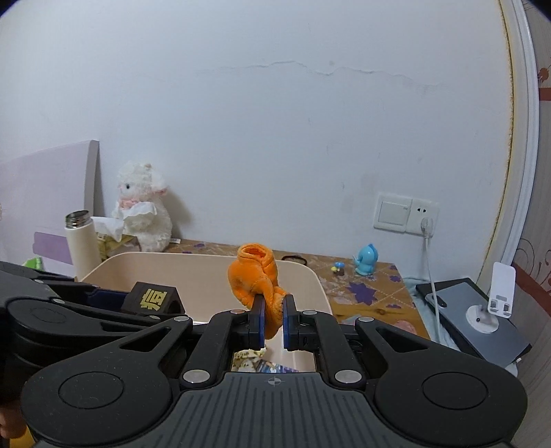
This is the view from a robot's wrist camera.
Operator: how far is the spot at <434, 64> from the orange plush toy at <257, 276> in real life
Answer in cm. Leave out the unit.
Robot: 63.2
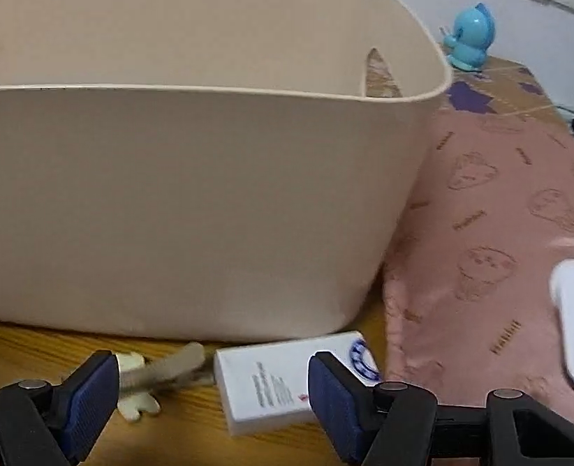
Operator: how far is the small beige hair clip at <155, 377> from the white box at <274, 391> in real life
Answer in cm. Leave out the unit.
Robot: 4.3
